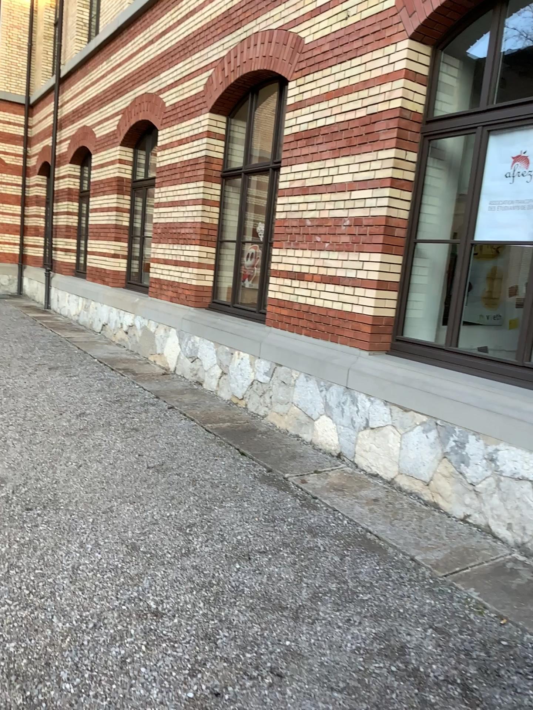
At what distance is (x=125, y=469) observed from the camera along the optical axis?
166 inches

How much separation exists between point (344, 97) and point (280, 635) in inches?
160

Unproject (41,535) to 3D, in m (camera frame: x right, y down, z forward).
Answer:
(-1.20, 1.01, 3.16)

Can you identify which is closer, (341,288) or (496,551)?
(496,551)

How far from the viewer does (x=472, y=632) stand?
261 centimetres

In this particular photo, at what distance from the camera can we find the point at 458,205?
4262 mm

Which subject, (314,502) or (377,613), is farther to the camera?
(314,502)

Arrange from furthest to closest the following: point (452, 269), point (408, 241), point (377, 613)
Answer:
point (408, 241) → point (452, 269) → point (377, 613)

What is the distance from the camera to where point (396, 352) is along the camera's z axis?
15.0 ft

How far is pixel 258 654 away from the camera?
2355 millimetres

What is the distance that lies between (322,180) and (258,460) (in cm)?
238

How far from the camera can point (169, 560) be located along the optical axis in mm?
3006

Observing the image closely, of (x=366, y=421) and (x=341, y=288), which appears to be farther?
(x=341, y=288)

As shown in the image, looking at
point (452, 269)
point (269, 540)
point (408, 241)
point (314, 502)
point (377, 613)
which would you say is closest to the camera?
point (377, 613)

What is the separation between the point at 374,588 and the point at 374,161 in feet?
10.5

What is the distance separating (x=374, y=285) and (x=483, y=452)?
1.62m

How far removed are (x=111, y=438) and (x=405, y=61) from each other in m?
3.76

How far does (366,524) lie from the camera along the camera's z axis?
3.61 m

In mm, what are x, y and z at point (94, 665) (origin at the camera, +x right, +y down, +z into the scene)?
(-647, 1205, 2221)

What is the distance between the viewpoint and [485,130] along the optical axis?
13.4 ft

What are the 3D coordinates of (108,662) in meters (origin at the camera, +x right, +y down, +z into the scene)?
(-0.60, 1.20, 2.24)

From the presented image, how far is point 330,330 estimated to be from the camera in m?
4.95

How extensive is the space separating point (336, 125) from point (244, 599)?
12.3ft
